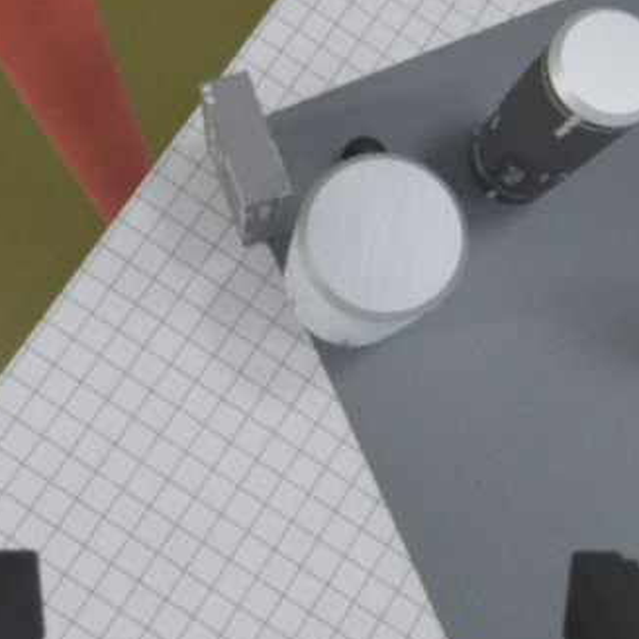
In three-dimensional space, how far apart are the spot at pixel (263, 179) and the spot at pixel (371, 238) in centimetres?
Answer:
6.1 centimeters
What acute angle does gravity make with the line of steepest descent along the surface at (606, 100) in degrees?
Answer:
89°
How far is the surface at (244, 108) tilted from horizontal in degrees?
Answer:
0°
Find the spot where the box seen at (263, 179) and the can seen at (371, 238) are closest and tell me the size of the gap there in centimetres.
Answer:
0.8 centimeters
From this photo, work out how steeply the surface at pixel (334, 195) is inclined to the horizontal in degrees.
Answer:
1°
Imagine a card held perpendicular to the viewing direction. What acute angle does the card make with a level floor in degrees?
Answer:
9°
